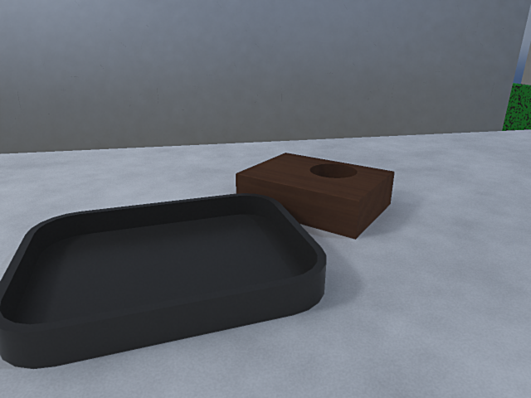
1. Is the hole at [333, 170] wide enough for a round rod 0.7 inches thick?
Yes.
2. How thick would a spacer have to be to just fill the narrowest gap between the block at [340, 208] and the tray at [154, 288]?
Approximately 0.2 inches.
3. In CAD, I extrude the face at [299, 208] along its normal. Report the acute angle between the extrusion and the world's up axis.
Approximately 90 degrees.
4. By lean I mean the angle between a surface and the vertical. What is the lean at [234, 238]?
Approximately 90 degrees.
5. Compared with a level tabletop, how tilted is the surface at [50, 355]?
Approximately 90 degrees.
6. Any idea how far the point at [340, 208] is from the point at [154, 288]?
Approximately 4.3 inches.
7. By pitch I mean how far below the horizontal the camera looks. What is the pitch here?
Approximately 22 degrees.
